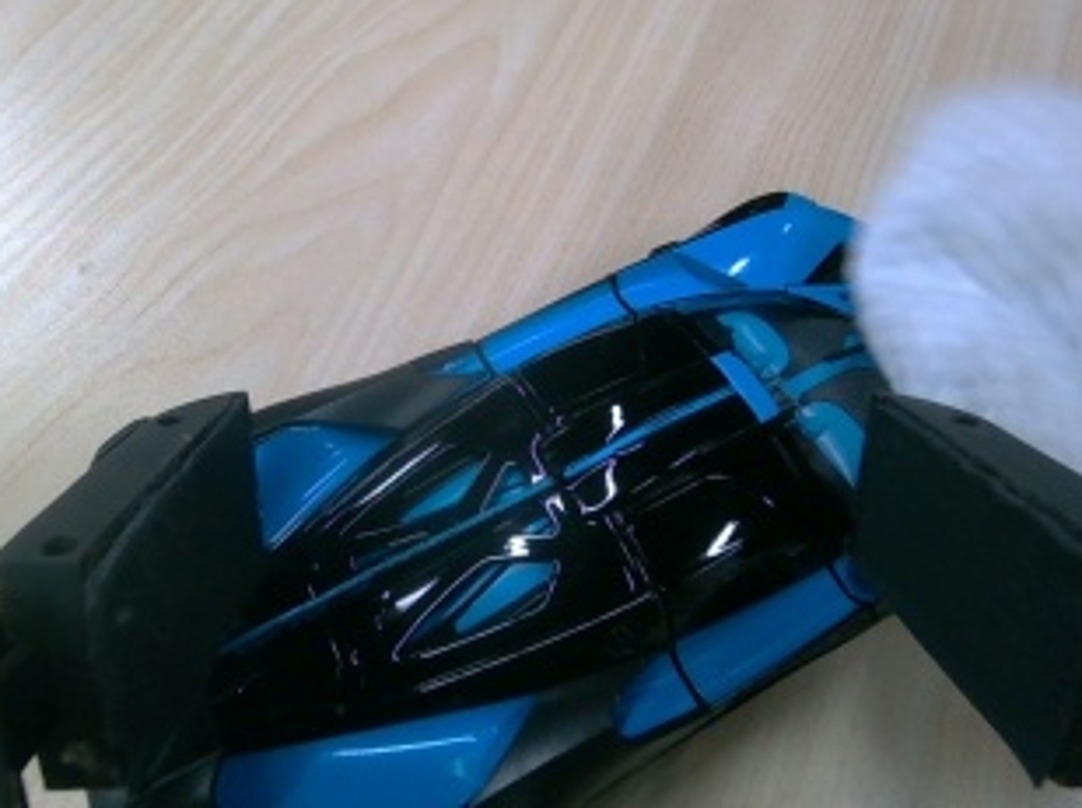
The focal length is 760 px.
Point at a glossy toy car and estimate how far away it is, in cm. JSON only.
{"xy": [558, 519], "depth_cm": 9.3}
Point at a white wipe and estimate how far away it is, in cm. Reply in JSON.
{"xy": [1027, 351], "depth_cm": 10.0}
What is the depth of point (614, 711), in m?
0.090
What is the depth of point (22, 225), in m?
0.162
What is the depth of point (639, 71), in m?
0.187
